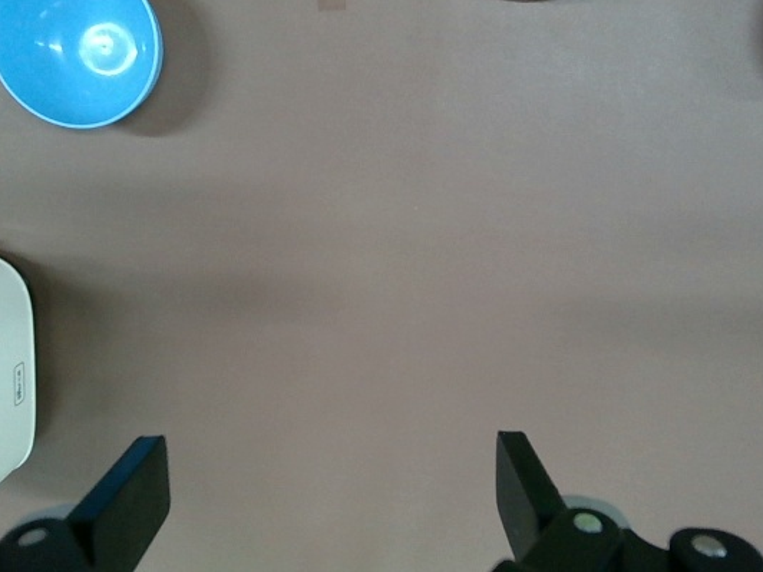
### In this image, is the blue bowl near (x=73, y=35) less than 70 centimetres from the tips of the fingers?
Yes.

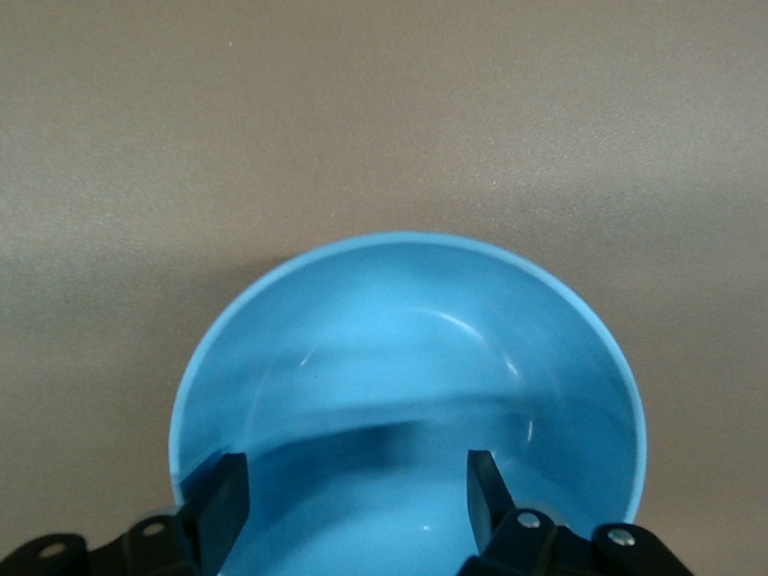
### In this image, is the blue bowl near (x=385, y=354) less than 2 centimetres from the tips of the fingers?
No.

